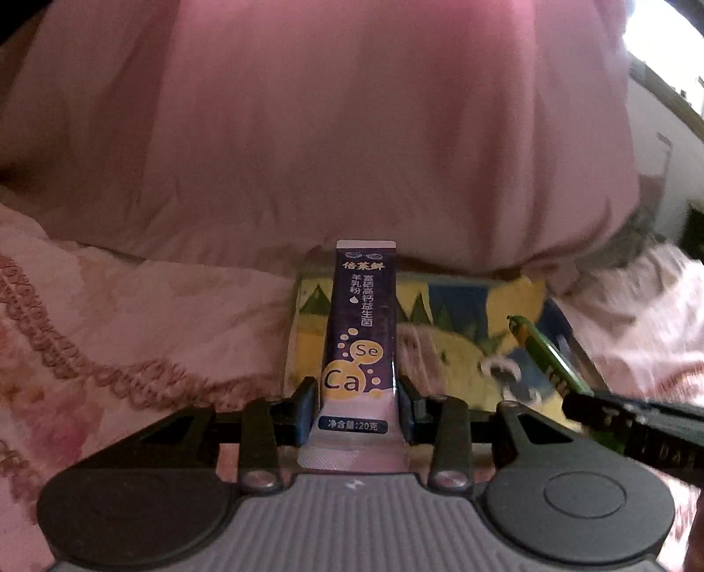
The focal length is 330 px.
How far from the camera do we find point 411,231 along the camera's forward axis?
0.499 metres

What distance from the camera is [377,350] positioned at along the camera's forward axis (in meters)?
0.158

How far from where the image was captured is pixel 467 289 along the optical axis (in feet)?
1.447

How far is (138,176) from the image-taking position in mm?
463

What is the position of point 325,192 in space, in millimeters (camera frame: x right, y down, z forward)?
(-50, -183, 508)

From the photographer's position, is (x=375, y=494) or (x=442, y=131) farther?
(x=442, y=131)

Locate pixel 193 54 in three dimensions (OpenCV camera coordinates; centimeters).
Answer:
(-24.6, -38.0, 33.9)

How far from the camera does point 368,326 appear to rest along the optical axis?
168mm

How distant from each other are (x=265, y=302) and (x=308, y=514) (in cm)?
33.7

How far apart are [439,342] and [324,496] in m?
0.339

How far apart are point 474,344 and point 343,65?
1.499ft

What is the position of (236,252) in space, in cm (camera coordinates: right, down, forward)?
(-17.6, -7.9, 45.9)

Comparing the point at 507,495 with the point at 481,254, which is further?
the point at 481,254

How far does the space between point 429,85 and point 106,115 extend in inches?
23.07

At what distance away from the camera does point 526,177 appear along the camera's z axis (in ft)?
1.351

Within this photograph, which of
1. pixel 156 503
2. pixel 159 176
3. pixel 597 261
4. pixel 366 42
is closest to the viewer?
pixel 156 503

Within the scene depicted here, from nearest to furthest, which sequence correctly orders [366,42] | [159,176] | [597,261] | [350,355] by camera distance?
[350,355], [366,42], [159,176], [597,261]

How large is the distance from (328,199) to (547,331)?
387mm

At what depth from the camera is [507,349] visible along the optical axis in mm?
376

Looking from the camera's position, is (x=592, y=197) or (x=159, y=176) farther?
(x=159, y=176)

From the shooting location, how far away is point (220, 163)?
1.557 feet

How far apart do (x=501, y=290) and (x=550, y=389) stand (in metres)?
0.167

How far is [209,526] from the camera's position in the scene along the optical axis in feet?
0.141
